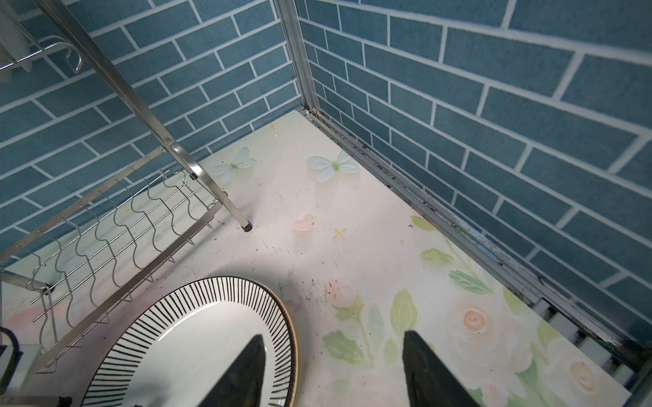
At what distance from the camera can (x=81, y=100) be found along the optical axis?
434 millimetres

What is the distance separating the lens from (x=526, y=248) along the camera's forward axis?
311 mm

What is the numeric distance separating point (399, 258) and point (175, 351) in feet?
1.05

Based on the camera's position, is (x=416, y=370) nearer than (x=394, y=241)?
Yes

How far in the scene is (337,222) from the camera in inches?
15.27

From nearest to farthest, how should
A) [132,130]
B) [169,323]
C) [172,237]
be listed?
[169,323], [172,237], [132,130]

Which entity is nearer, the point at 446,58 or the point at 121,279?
the point at 446,58

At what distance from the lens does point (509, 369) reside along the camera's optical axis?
0.24 meters

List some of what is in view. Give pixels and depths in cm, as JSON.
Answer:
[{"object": "black-striped plate", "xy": [197, 338], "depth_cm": 30.7}]

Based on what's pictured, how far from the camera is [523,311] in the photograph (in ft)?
0.87

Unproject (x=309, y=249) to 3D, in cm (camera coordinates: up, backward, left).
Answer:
(-5.9, -36.7, 3.1)

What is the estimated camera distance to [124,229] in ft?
1.57

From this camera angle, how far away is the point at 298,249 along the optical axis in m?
0.37

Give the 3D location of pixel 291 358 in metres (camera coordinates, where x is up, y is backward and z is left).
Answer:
(-0.145, -0.240, 0.039)

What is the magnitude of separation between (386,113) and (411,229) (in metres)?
0.21

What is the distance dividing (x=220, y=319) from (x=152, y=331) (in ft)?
0.26

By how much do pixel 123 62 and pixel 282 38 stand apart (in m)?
0.32

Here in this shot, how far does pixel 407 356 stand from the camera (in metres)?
0.09
